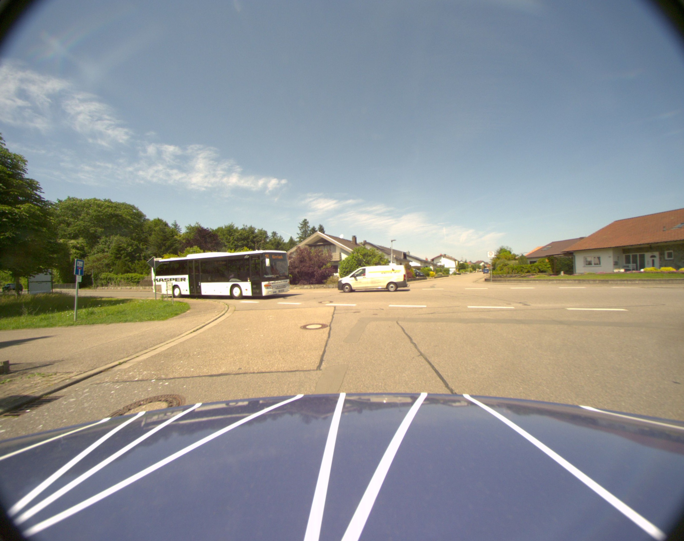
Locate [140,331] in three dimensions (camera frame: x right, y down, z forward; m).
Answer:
(-6.75, 1.94, 8.00)

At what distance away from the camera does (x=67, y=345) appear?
21.8 ft

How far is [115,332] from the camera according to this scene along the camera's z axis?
8.07 m

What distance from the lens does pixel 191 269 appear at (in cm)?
1869

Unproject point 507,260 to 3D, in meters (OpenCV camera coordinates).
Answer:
(36.74, -2.81, 53.67)

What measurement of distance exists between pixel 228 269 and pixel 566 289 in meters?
24.4

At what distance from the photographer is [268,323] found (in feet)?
27.2

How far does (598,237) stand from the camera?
32.2m

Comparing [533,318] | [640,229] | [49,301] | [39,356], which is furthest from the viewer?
[640,229]

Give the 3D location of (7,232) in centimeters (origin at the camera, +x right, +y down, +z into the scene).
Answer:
(-1597, -194, 1142)

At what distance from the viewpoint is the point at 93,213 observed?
62.0m

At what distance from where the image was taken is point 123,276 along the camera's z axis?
36997mm

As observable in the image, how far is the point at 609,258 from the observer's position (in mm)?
29294

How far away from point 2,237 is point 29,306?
13.2ft

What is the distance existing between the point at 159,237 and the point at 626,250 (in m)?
84.0

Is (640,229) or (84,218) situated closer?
(640,229)

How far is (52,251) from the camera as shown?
14542 millimetres

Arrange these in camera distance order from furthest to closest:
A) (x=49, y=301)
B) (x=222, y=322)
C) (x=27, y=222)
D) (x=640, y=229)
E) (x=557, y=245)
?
(x=557, y=245) → (x=640, y=229) → (x=49, y=301) → (x=27, y=222) → (x=222, y=322)

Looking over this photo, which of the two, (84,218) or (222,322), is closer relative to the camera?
(222,322)

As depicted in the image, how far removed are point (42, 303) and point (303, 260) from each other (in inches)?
675

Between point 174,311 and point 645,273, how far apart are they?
4076 cm

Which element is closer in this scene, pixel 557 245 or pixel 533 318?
pixel 533 318

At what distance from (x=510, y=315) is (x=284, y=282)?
483 inches
